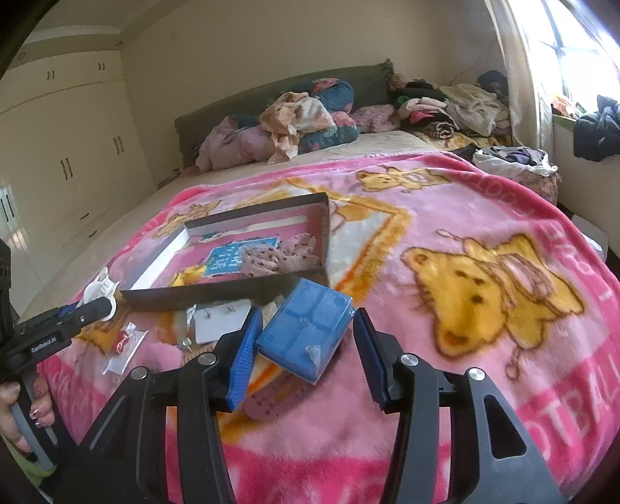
the spot at column 251, row 406 vs the spot at column 303, row 302 farther ... the spot at column 251, row 406
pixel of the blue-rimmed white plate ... not in frame
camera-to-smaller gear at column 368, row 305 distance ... not visible
distance from camera to the blue plastic box at column 306, row 328 ... 10.2 centimetres
camera depth of the spot at column 445, row 118 ... 119.7 centimetres
